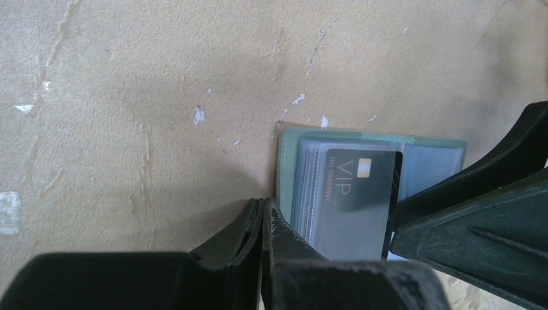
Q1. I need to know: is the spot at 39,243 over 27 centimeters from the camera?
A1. no

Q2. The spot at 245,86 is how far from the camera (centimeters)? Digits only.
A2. 13.7

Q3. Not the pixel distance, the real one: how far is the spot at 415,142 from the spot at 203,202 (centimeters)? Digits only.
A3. 14.5

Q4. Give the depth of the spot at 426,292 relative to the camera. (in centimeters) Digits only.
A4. 3.0

